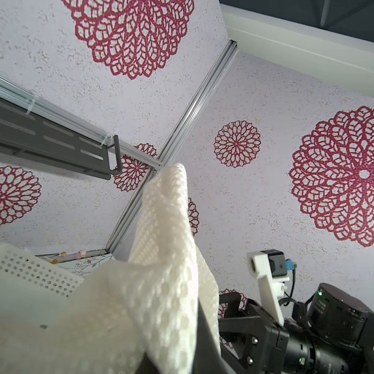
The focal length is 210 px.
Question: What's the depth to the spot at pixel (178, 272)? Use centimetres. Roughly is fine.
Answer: 7cm

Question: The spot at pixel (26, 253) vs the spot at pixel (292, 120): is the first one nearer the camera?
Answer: yes

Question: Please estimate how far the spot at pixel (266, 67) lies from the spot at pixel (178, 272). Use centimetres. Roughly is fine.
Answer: 87cm

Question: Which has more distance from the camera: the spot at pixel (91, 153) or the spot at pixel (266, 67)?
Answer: the spot at pixel (266, 67)

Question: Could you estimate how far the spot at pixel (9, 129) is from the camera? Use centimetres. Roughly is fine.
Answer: 35cm

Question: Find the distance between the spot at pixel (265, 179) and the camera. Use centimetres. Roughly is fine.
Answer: 72cm

